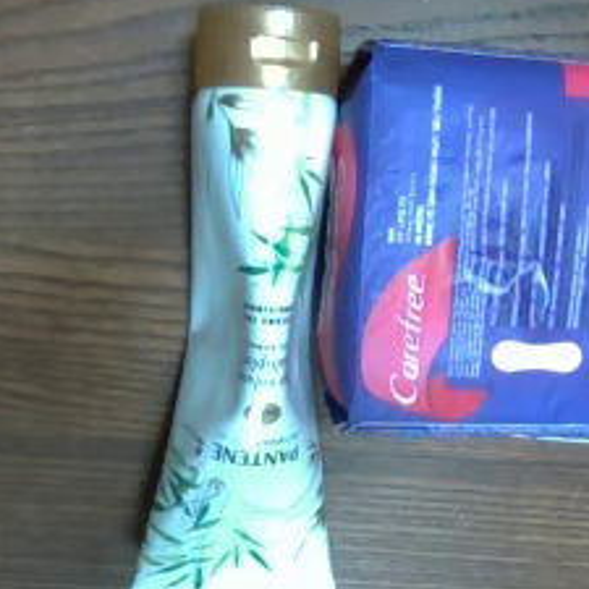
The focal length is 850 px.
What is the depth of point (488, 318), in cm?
27.1
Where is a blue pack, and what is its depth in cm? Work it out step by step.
Pixel: (511, 255)
Edge pixels: (501, 434), (530, 55)
Size in pixels = √((530 - 501)² + (434 - 55)²) = 380 px
Actual size ≈ 12.0 cm
Distance = focal length × actual size / size in pixels = 850 × 12.0 / 380 = 26.8 cm
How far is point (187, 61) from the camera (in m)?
0.30
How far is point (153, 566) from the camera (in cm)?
30.7
